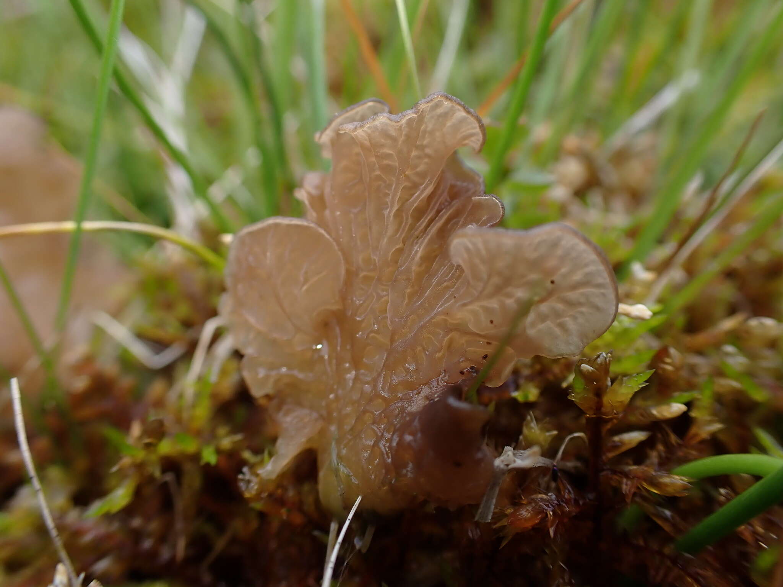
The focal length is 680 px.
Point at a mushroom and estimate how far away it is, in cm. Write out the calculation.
Position in the image: (402, 309)
Edges: (340, 513), (459, 102)
Span in pixels = √((459 − 340)² + (513 − 102)²) = 428 px
True span ≈ 2.5 cm
Depth = focal length × true span / span in pixels = 680 × 2.5 / 428 = 4.0 cm
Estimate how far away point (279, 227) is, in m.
0.040
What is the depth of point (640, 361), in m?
0.044
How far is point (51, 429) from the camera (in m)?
0.054
